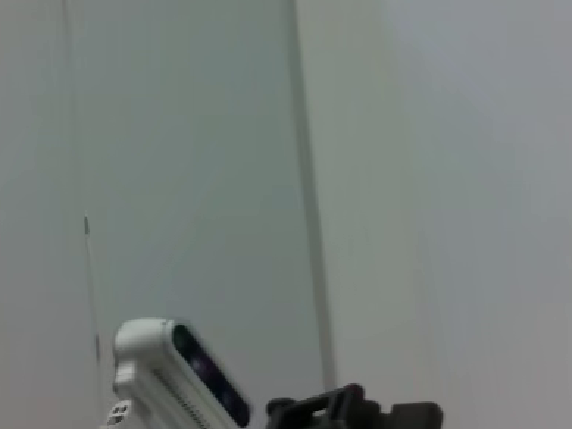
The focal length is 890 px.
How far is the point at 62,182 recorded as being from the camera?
4.784ft

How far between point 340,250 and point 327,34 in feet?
1.08

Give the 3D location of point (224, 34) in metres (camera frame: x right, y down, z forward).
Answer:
(-0.104, -0.306, 1.496)

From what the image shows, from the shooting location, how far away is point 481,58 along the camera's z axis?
847 mm

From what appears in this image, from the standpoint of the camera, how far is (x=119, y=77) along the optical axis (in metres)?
1.48

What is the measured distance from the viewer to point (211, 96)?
4.876 ft

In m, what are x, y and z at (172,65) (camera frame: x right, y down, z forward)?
(-0.191, -0.252, 1.485)

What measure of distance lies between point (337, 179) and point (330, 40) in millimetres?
210

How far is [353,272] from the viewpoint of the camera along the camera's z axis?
129.7cm

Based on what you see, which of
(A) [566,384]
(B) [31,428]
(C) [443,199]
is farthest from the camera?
(B) [31,428]

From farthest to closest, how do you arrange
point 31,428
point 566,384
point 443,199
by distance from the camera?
point 31,428
point 443,199
point 566,384

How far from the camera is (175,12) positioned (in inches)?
58.75

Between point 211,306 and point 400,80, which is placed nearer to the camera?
point 400,80

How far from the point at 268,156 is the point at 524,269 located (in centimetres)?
72.7

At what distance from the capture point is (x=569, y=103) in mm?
726

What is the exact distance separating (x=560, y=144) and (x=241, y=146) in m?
0.80

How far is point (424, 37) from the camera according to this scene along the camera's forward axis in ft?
3.11

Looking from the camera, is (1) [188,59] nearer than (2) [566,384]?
No

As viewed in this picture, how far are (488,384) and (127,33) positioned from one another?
0.88 meters

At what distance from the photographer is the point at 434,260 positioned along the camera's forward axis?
98.6 centimetres

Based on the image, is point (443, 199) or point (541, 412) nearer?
point (541, 412)

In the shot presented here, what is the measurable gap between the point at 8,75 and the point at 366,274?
69.2 cm

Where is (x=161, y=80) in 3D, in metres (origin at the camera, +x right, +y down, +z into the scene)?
(-0.210, -0.227, 1.482)
